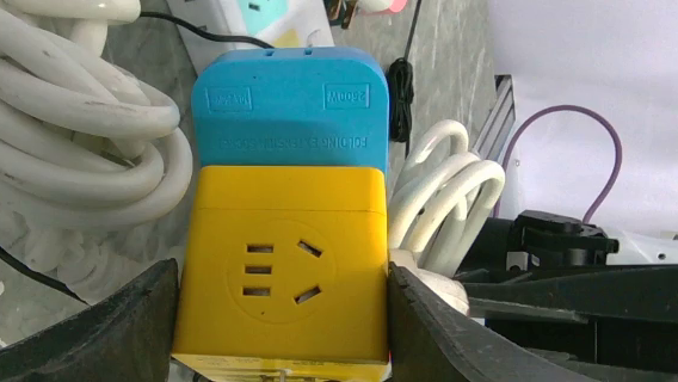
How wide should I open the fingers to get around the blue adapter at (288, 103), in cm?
3.3 cm
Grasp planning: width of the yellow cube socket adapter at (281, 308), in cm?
5.2 cm
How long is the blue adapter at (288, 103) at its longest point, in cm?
5.6 cm
